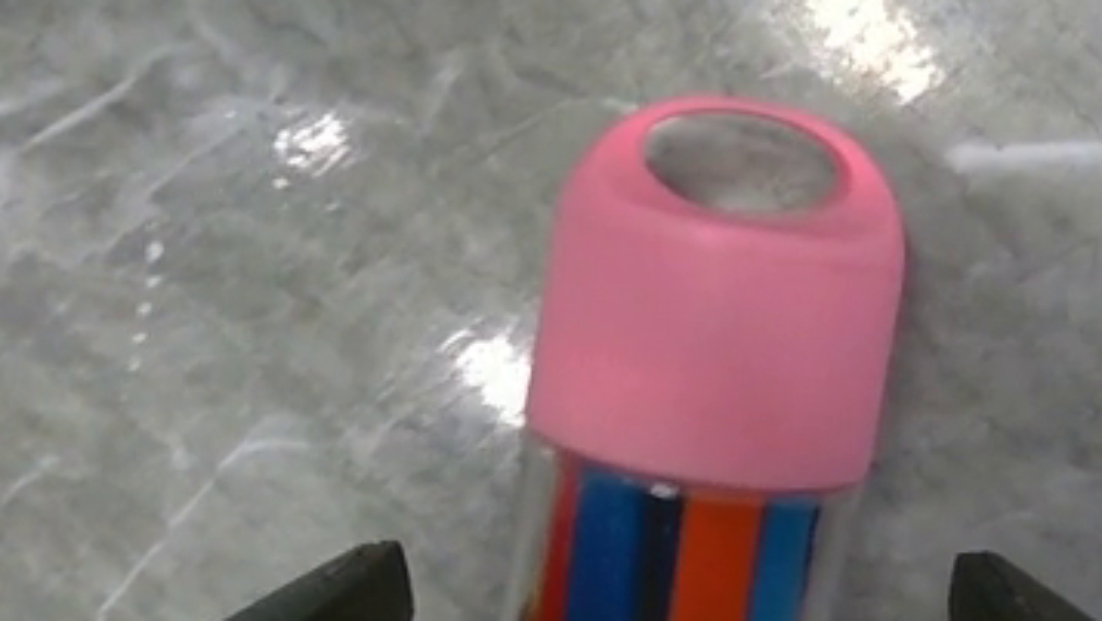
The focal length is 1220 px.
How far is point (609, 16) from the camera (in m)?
0.16
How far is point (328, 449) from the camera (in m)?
0.18
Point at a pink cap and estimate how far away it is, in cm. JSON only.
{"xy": [708, 344], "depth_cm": 12.9}
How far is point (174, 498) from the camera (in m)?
0.19
